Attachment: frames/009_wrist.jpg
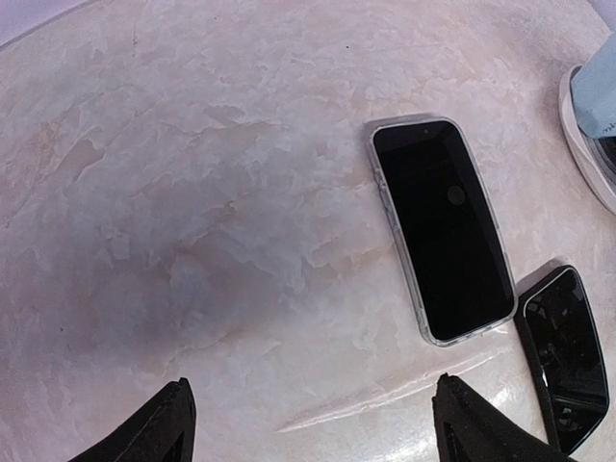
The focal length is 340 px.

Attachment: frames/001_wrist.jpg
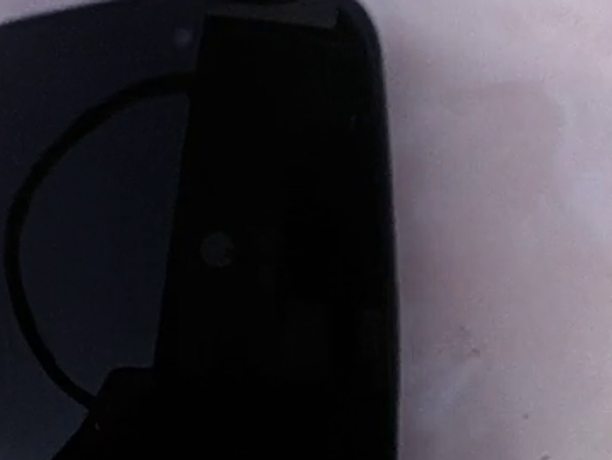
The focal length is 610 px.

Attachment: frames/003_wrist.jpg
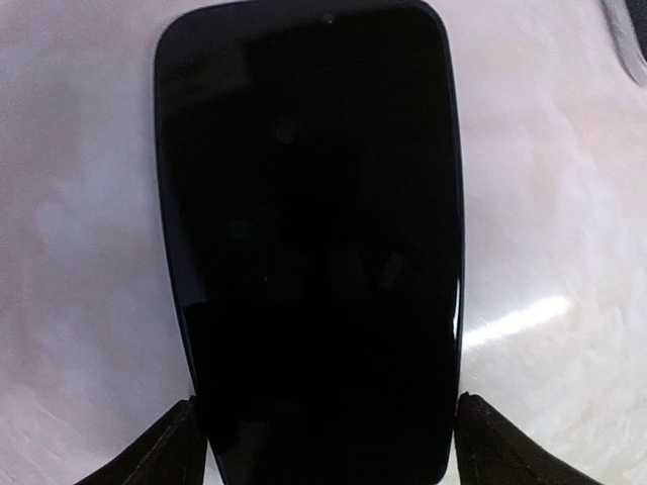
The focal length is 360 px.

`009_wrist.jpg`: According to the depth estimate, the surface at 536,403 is 8 in from the camera.
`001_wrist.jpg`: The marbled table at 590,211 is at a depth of 4 in.
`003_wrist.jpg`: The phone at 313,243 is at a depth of 3 in.
